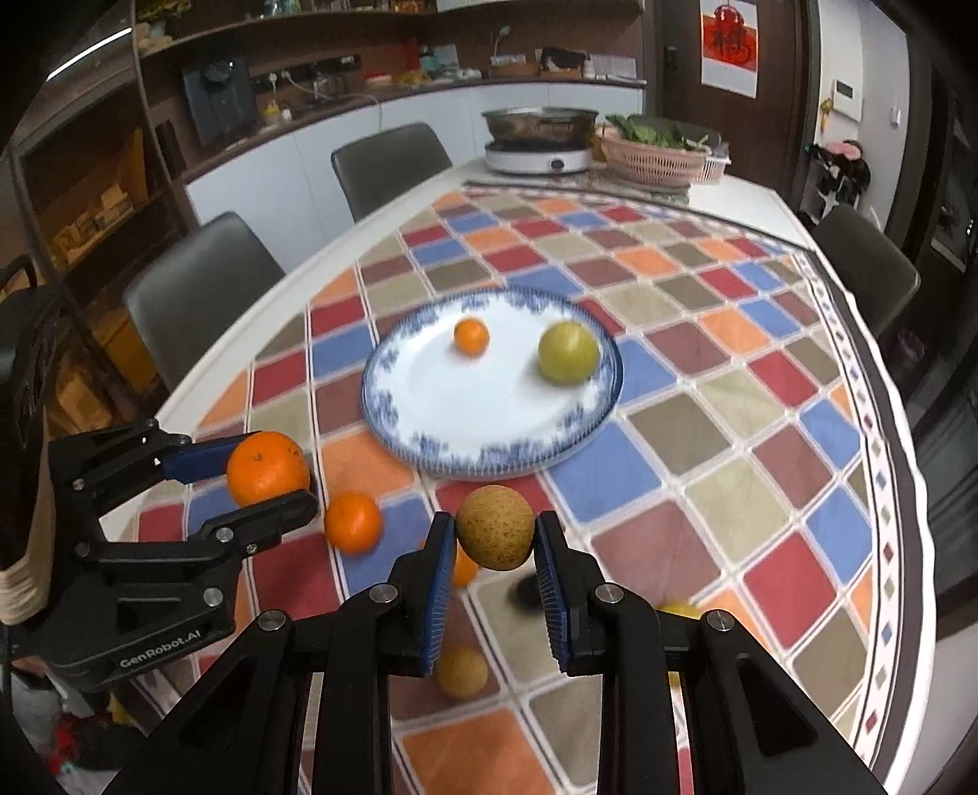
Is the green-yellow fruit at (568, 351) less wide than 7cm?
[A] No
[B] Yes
[B]
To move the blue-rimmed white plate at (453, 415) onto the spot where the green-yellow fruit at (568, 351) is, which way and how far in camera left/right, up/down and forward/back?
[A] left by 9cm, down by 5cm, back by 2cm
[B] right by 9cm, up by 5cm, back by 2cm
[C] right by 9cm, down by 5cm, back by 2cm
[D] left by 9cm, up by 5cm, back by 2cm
[B]
